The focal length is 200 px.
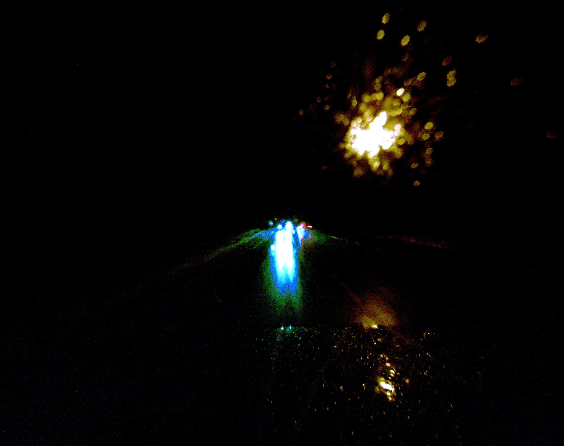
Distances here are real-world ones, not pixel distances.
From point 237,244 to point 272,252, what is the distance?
13.6 ft

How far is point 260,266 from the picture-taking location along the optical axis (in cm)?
808

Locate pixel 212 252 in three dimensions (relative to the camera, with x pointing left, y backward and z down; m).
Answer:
(3.83, -10.73, 1.45)

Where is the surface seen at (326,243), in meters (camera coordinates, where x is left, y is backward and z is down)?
(-3.19, -14.53, 1.35)

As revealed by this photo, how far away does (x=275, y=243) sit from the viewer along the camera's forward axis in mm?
16391

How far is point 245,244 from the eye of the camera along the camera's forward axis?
15705mm

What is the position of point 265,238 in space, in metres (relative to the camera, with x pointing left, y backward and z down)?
(1.86, -20.40, 1.34)

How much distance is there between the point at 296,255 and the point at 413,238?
9750 millimetres

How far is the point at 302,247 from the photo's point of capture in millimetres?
12955

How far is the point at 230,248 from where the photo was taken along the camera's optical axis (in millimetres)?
12475

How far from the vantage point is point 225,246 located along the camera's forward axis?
12815 millimetres

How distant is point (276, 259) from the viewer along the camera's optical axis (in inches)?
359

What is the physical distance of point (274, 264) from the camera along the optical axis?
26.4 ft

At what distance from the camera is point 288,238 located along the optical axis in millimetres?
20593
